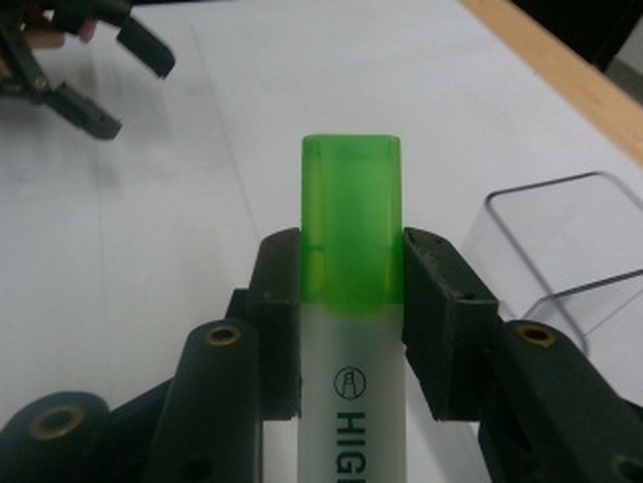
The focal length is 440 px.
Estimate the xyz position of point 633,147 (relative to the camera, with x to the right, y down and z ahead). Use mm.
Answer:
(268, -80, 378)

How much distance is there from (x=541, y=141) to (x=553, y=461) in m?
0.347

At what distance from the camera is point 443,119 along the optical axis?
35.4cm

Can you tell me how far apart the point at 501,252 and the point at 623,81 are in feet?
5.897

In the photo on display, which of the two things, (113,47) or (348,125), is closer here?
(348,125)

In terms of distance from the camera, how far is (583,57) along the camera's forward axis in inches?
47.38

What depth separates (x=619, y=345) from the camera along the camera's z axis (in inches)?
8.38

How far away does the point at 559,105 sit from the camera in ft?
1.238

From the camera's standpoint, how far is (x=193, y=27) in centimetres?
40.8

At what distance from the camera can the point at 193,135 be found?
319mm

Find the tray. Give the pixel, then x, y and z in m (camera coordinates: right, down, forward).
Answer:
[591, 250], at (0.115, 0.004, 0.187)

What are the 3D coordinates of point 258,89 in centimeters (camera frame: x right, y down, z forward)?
(-5.2, -12.5, 35.7)

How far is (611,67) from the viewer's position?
1.578 m

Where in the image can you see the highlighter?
(350,250)

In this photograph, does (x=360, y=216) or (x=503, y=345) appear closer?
(x=503, y=345)

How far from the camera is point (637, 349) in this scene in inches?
8.07

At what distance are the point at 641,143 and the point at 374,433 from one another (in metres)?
0.415

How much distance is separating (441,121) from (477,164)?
50 mm

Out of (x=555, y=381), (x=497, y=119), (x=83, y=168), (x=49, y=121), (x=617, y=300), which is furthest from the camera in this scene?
(x=497, y=119)
